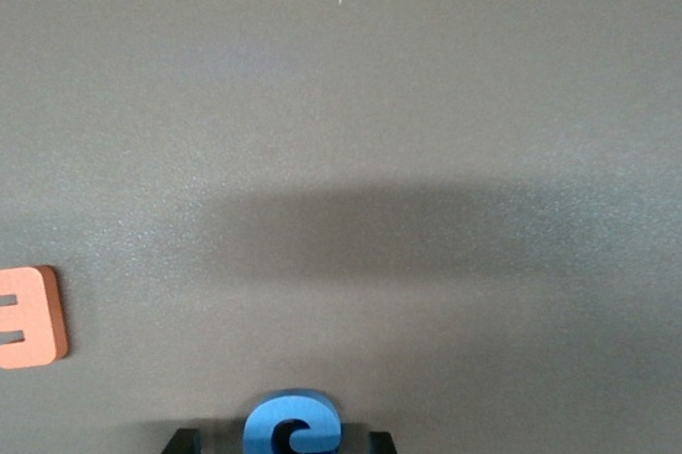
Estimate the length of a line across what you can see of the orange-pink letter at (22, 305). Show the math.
True size ~ 3.1 cm
Edges: (16, 268), (33, 365)
Apparent size = sqrt((33 - 16)**2 + (365 - 268)**2) = 98 px
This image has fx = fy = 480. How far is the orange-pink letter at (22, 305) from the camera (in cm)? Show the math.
Depth = focal length * true size / apparent size = 480 * 3.1 / 98 = 15.2 cm
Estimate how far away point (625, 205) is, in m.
0.150
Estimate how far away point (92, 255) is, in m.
0.153
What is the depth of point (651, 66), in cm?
14.5
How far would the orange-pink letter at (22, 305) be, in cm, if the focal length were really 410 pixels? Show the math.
Depth = focal length * true size / apparent size = 410 * 3.1 / 98 = 13.0 cm
